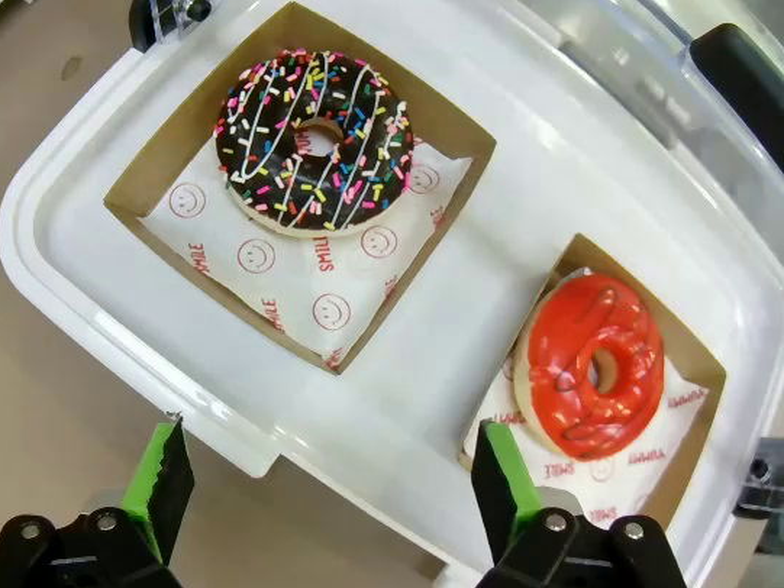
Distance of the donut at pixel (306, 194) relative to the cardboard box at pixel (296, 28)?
About 99 millimeters.
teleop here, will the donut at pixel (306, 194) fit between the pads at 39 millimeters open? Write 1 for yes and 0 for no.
0
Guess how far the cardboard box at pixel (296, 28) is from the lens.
247 millimeters from the camera.
